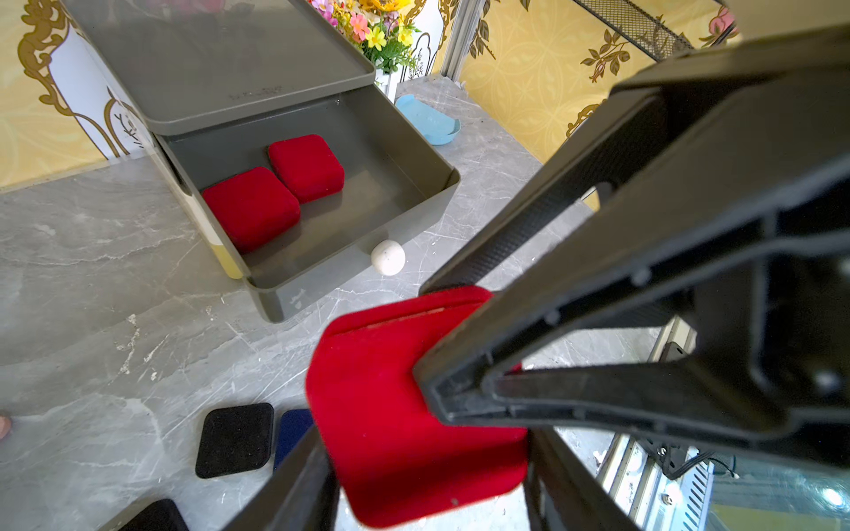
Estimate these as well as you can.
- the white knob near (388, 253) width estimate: 2.7 centimetres
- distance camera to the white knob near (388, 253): 24.1 centimetres
